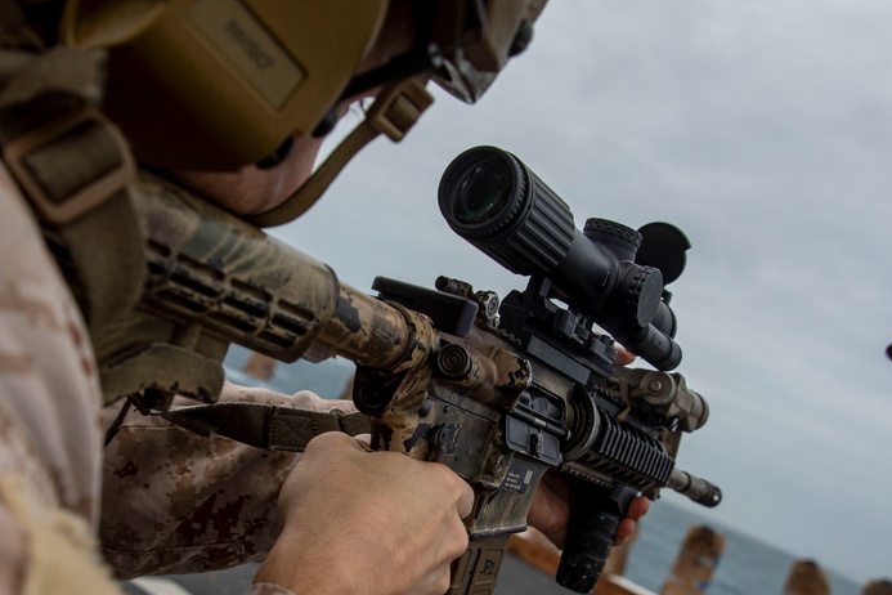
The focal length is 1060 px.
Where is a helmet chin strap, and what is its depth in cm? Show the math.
Location: (375, 124)
Edges: (260, 227), (426, 79)
Apparent span = √((426 − 260)² + (227 − 79)²) = 222 px
Actual span ≈ 12.3 cm
Depth = focal length × actual span ÷ apparent span = 1060 × 12.3 ÷ 222 = 58.7 cm
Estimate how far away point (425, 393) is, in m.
0.806
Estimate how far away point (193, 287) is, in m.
0.549
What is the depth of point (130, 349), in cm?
54.6
